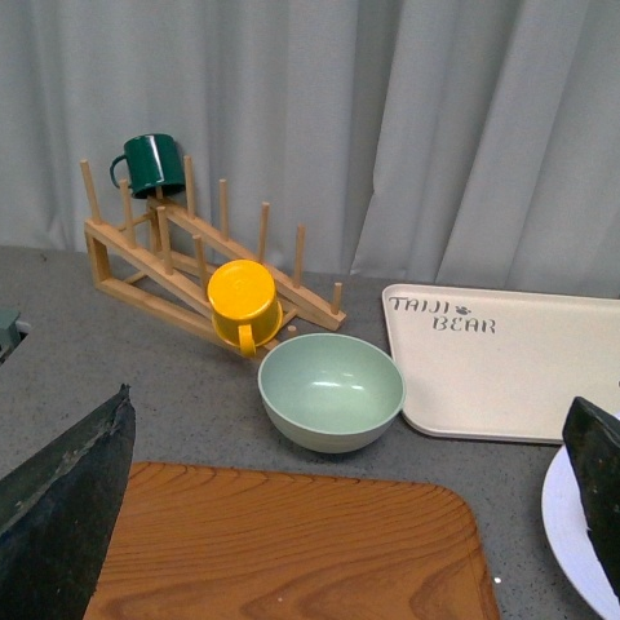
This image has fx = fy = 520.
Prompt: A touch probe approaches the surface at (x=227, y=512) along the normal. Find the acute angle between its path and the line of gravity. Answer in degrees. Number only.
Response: 1

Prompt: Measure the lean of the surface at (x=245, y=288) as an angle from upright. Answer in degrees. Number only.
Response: 53

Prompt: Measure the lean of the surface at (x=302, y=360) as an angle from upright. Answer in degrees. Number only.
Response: 30

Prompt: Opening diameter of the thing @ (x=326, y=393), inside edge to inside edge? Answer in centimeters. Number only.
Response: 13.5

